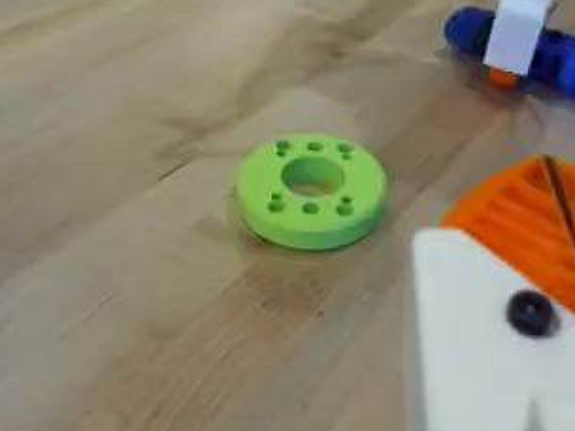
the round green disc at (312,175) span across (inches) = 3.4
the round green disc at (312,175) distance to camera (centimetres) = 42.8
